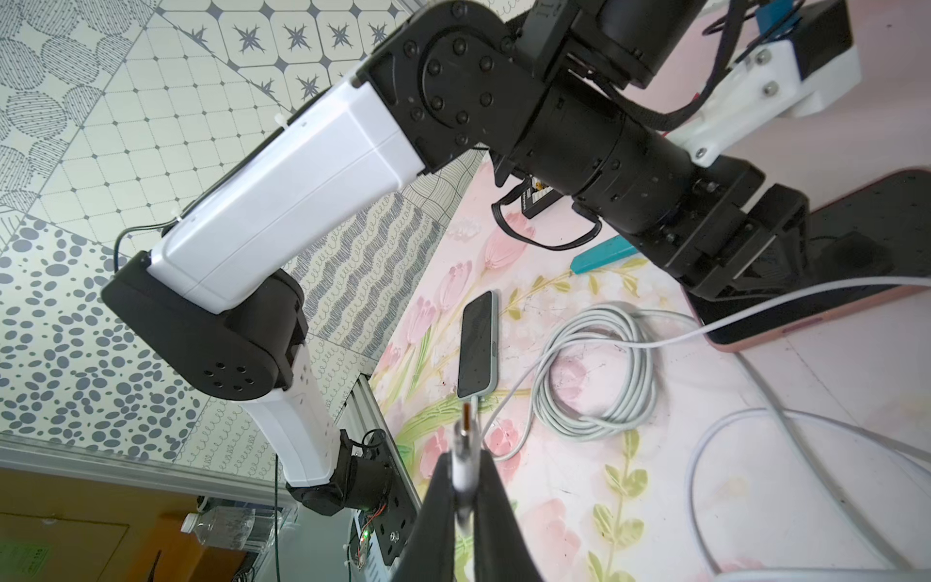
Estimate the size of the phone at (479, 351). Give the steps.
Real size ≈ 14.8 cm
Edges: (476, 396), (484, 293)
Size in pixels = √((484 − 476)² + (396 − 293)²) = 103 px
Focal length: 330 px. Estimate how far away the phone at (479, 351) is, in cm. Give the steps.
Depth = focal length × real size / size in pixels = 330 × 14.8 / 103 = 47.4 cm
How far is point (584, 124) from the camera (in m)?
0.179
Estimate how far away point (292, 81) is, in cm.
62.5
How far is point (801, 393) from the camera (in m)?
0.213
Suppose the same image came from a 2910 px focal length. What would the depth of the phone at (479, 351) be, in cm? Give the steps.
Depth = focal length × real size / size in pixels = 2910 × 14.8 / 103 = 418.1 cm
